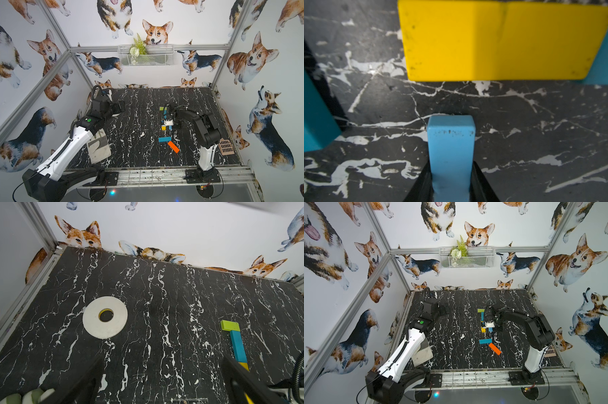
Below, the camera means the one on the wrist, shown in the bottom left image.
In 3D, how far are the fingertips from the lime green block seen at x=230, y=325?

39.6 centimetres.

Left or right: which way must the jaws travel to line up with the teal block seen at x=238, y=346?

Right.

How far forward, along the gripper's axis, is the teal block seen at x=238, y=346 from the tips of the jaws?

20.4 centimetres.

